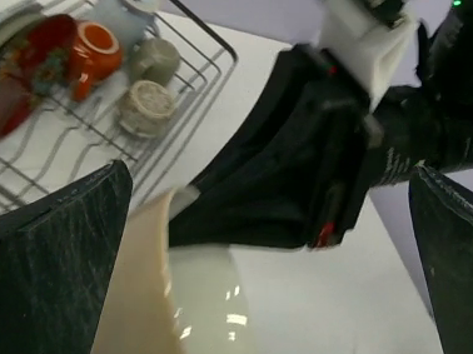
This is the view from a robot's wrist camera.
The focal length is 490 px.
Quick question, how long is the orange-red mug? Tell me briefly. Roughly 96mm at its longest.
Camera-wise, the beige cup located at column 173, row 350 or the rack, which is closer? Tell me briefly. It looks like the beige cup is nearer.
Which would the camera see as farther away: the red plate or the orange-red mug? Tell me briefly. The orange-red mug, by depth.
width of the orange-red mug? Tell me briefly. I'd say 56mm.
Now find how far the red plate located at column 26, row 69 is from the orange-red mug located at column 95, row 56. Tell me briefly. 93mm
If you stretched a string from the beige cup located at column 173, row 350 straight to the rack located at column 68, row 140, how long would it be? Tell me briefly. Estimated: 479mm.
